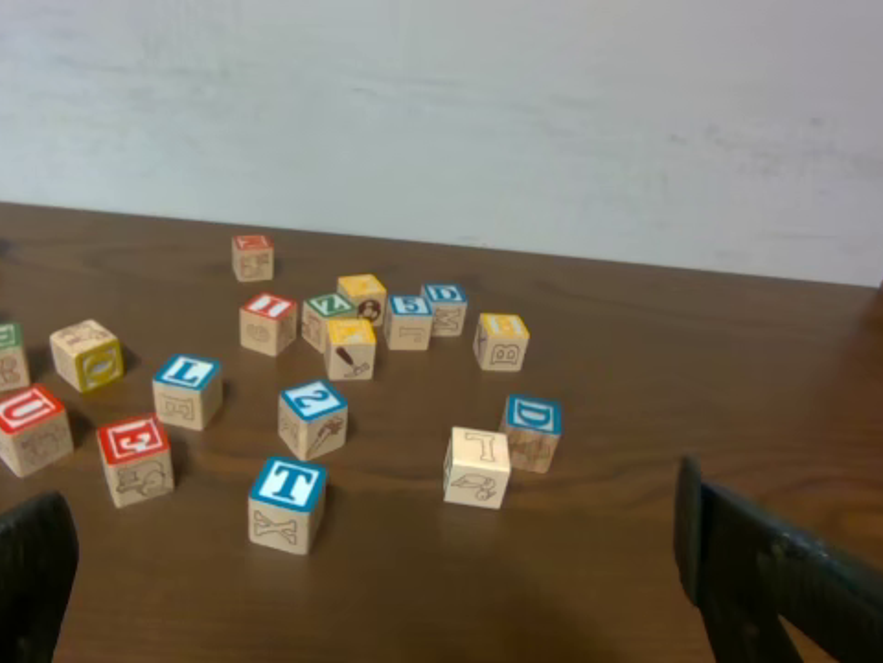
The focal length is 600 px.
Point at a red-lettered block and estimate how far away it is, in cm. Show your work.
Position in the image: (133, 441)
Edges: (126, 420), (148, 498)
Apparent span = sqrt((148 - 126)^2 + (498 - 420)^2) = 81 px
True span: about 4.1 cm
Distance from the camera = focal length * true span / apparent span = 600 * 4.1 / 81 = 30.4 cm
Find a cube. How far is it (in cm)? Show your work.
Position in the image: (286, 505)
Edges: (277, 547), (294, 461)
Apparent span = sqrt((294 - 277)^2 + (547 - 461)^2) = 88 px
True span: about 4.1 cm
Distance from the camera = focal length * true span / apparent span = 600 * 4.1 / 88 = 28.0 cm
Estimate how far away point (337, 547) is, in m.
0.293
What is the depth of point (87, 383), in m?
0.368
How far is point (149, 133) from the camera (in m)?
0.573
